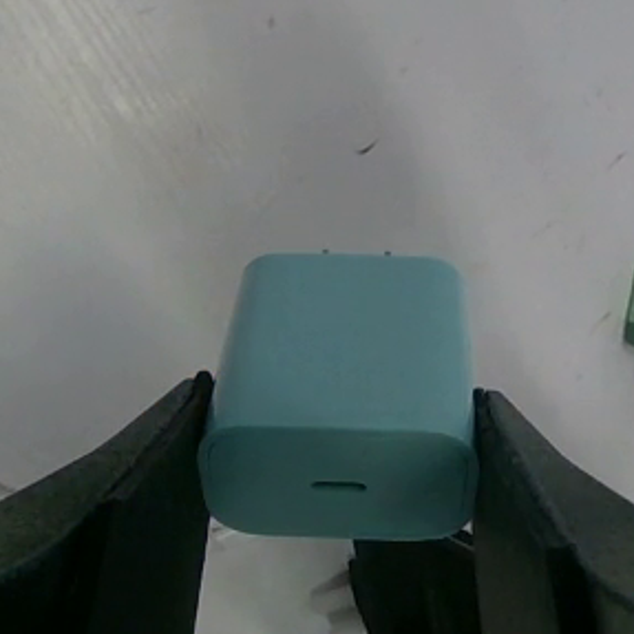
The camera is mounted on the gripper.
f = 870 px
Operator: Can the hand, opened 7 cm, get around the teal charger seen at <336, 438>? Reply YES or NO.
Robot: YES
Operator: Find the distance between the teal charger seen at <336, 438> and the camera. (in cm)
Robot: 12.3 cm
